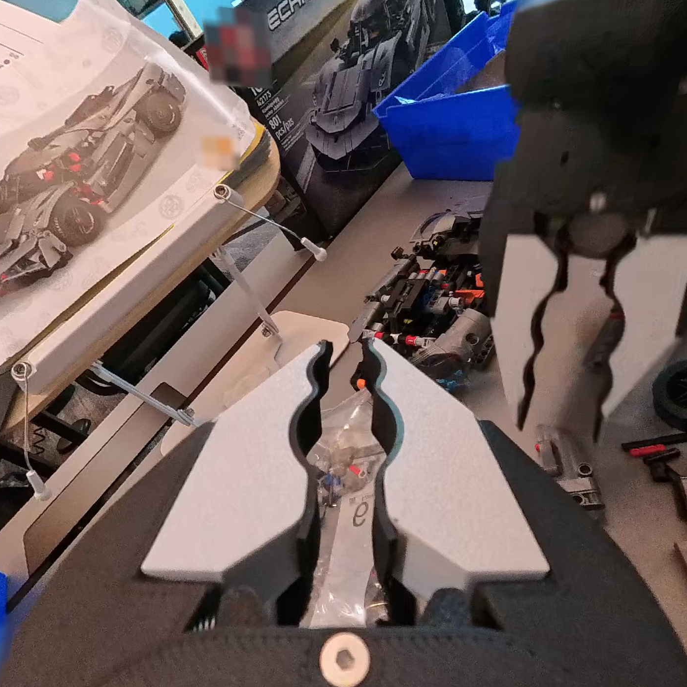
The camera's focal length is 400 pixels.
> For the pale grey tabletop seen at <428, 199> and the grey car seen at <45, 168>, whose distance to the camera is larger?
the pale grey tabletop
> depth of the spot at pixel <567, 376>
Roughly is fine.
26 cm
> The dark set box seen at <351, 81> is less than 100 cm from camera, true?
yes
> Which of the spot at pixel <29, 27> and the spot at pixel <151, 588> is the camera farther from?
the spot at pixel <29, 27>
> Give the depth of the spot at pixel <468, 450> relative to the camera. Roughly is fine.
8 cm
